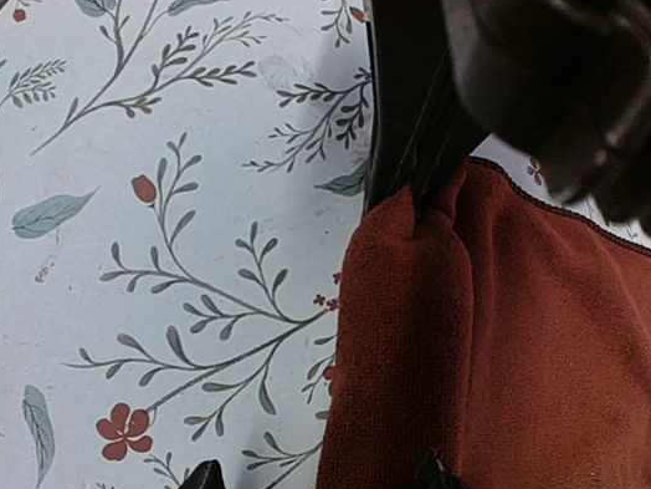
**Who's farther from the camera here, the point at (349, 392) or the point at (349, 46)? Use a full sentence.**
Comparing the point at (349, 46) and the point at (349, 392), the more distant object is the point at (349, 46).

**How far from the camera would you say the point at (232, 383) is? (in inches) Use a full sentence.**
Relative to the camera, the point at (232, 383) sits at a depth of 4.9 in.

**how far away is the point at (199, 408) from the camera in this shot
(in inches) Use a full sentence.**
The camera sees the point at (199, 408) at a depth of 4.7 in.

